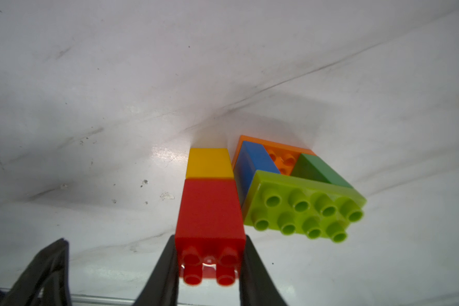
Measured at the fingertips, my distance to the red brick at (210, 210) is 2.5 cm.
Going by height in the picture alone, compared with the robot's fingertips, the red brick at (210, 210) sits higher.
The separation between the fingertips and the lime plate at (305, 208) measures 5.6 cm.
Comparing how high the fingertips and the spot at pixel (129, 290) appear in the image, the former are higher.
